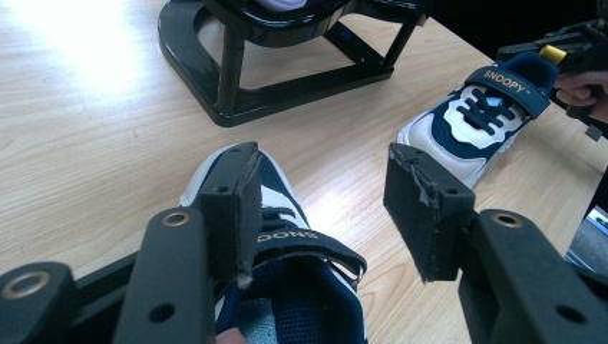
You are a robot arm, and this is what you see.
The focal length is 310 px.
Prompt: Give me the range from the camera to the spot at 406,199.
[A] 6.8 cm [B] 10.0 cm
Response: B

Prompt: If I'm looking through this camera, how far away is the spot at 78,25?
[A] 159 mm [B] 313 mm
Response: B

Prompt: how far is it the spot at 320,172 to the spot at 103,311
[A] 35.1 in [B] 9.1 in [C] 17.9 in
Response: B

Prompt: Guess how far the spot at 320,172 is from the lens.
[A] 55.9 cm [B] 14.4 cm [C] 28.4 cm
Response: C

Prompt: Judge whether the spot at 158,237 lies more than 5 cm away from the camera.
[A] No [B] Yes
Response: B

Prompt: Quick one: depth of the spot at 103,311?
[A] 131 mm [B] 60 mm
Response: B

